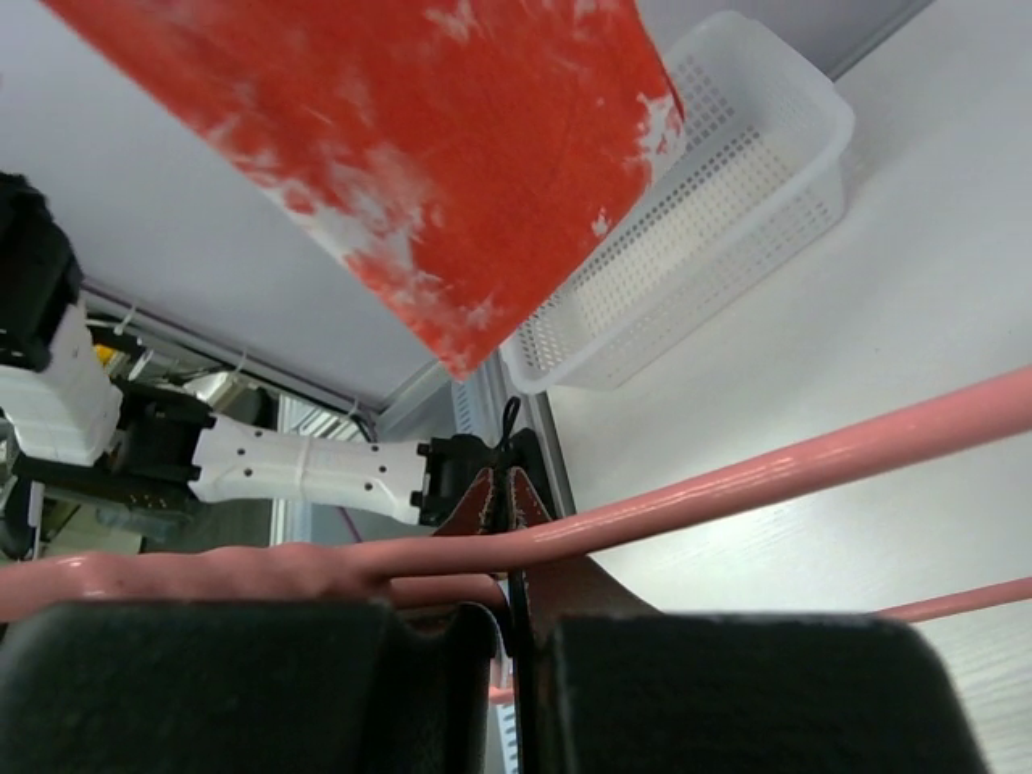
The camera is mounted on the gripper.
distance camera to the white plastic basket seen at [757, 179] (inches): 24.0
